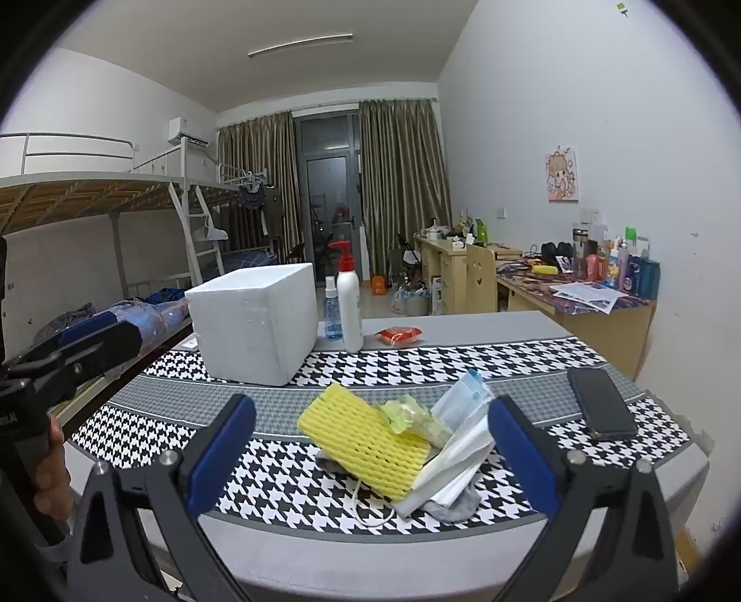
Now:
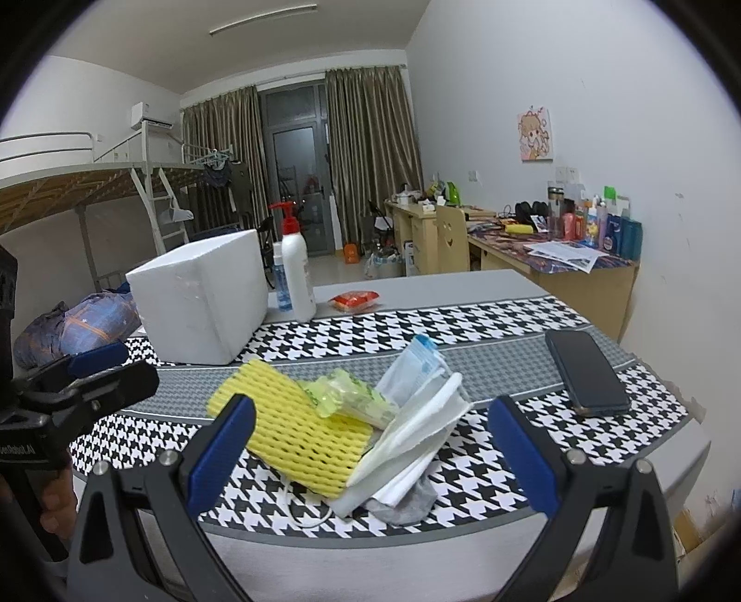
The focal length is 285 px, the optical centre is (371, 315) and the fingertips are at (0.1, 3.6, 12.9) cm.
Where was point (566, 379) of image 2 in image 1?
[584, 410]
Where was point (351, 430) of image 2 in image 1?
[414, 445]
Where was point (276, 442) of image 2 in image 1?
[357, 452]
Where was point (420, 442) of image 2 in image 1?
[471, 455]
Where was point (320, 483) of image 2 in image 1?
[390, 487]
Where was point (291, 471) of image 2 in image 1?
[368, 476]
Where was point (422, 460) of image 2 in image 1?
[470, 470]
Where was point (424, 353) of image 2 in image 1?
[474, 384]
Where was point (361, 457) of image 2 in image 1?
[422, 467]
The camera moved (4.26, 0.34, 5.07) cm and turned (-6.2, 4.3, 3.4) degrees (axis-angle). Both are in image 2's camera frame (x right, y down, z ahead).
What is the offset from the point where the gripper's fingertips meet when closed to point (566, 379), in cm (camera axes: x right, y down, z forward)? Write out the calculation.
Match in image 1: (584, 410)
Lens distortion: too large to triangulate
Estimated depth ≈ 25.3 cm
Right of the camera ≈ 21.5 cm
Down from the camera ≈ 7.1 cm
Offset = (right, down, depth) − fingertips = (21.5, 7.1, 25.3) − (0.1, 3.6, 12.9) = (21.4, 3.5, 12.4) cm
If I closed now, would that point be between the fingertips? no
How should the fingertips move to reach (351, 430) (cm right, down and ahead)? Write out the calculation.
Match in image 1: (414, 445)
Lens distortion: too large to triangulate
Estimated depth ≈ 20.0 cm
Right of the camera ≈ -1.5 cm
Down from the camera ≈ 8.6 cm
Offset = (right, down, depth) − fingertips = (-1.5, 8.6, 20.0) − (0.1, 3.6, 12.9) = (-1.6, 5.0, 7.1) cm
If I closed now, would that point be between the fingertips? no
